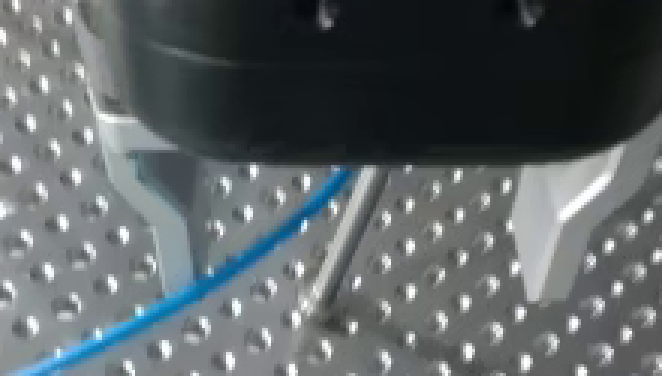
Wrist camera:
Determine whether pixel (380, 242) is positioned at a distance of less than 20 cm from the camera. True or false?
false

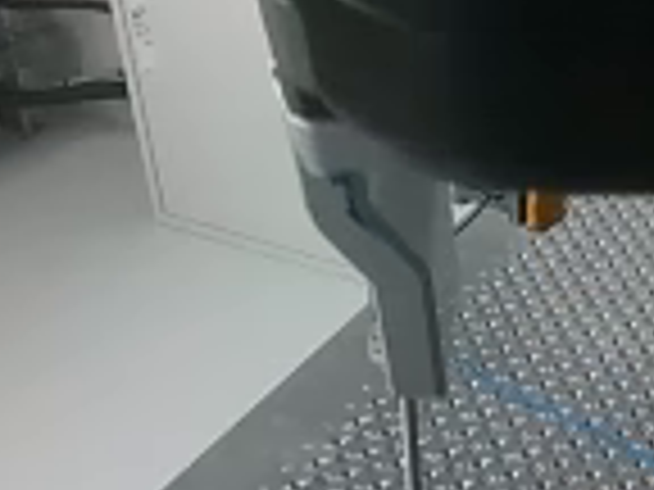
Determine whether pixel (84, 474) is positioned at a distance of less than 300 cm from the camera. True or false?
true

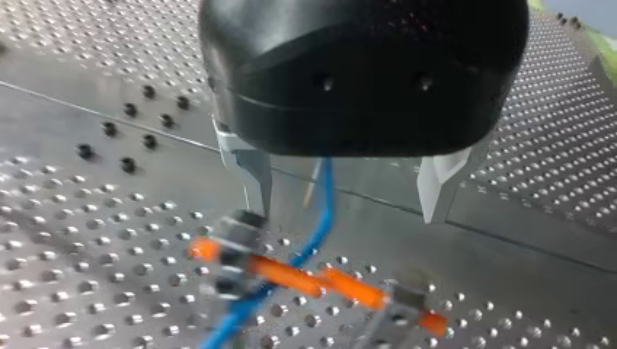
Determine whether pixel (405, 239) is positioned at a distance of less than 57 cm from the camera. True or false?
true

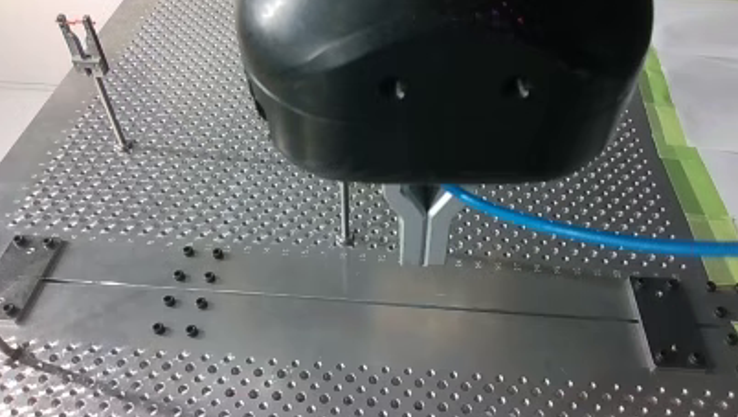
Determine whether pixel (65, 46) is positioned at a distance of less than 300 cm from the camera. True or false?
true

